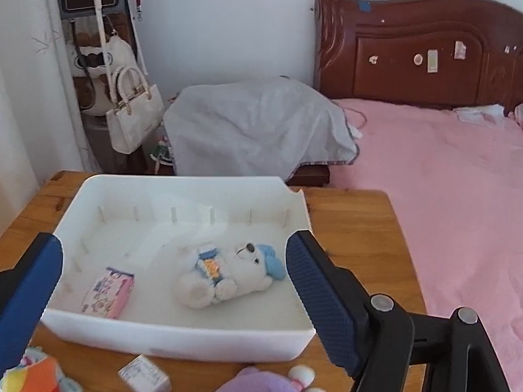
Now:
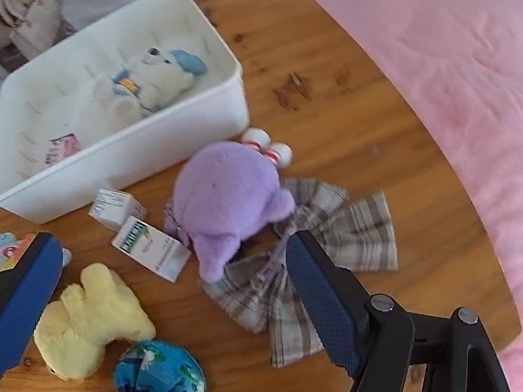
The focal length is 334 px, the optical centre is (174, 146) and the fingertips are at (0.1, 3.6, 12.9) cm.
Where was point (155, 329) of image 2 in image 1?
out of view
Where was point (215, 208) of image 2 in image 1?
out of view
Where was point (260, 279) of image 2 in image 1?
out of view
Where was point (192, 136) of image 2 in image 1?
[247, 352]
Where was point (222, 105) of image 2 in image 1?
[288, 344]
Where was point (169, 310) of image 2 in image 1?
out of view
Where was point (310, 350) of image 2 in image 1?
out of view
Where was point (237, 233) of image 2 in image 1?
out of view
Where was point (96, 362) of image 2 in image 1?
out of view
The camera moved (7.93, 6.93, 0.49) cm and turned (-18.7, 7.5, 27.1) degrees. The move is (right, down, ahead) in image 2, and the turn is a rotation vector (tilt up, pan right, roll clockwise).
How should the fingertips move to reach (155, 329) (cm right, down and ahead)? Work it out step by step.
Match in image 1: out of view, so can't triangulate
Depth by eye ≈ 26.0 cm
Right of the camera ≈ -1.7 cm
Down from the camera ≈ 16.1 cm
Offset = (right, down, depth) − fingertips = (-1.7, 16.1, 26.0) − (0.1, 3.6, 12.9) = (-1.8, 12.5, 13.1) cm
Between the fingers? no
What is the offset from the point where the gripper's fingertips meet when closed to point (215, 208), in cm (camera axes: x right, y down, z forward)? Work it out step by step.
Match in image 1: out of view, so can't triangulate
Depth by eye ≈ 24.4 cm
Right of the camera ≈ 3.0 cm
Down from the camera ≈ 4.7 cm
Offset = (right, down, depth) − fingertips = (3.0, 4.7, 24.4) − (0.1, 3.6, 12.9) = (2.9, 1.1, 11.5) cm
Between the fingers? no
